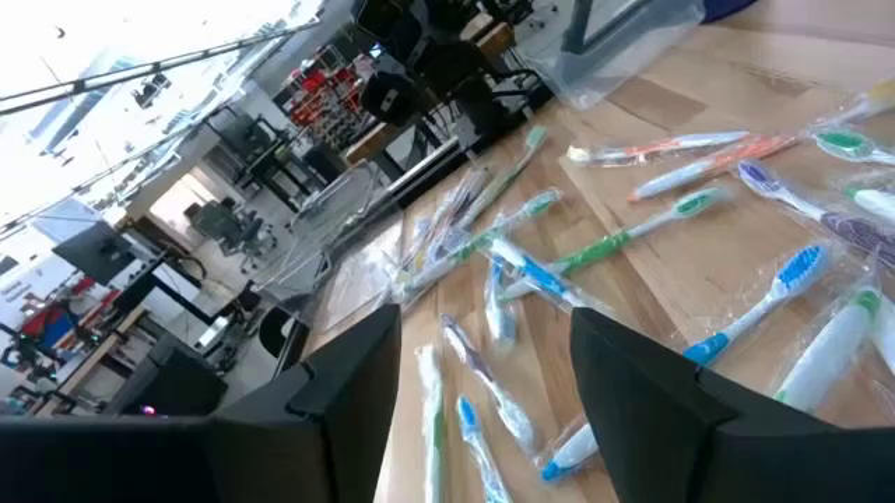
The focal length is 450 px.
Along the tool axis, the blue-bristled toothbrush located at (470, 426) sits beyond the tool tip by 146 mm.
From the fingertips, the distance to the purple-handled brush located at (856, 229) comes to 229 mm.
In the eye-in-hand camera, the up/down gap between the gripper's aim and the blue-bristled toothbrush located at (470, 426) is 153 mm down.
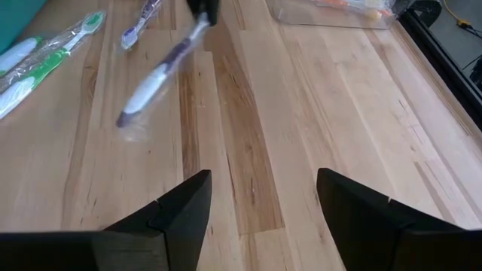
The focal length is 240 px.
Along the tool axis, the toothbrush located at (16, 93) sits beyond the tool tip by 138 mm.
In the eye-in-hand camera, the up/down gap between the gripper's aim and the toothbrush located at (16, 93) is 11 mm up.
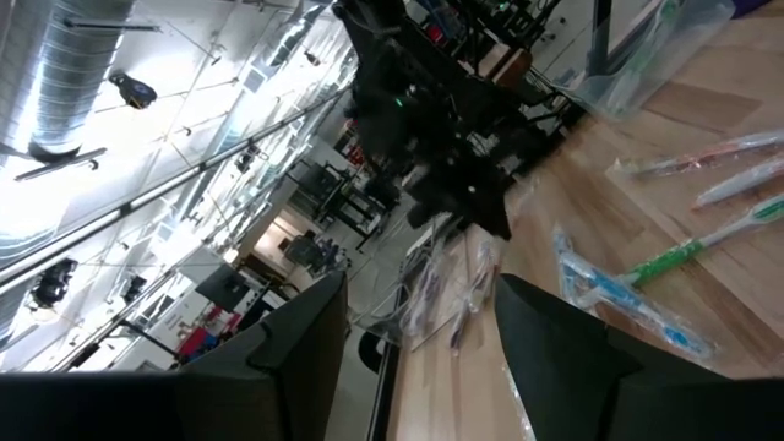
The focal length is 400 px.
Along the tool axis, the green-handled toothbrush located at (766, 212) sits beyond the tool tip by 171 mm.
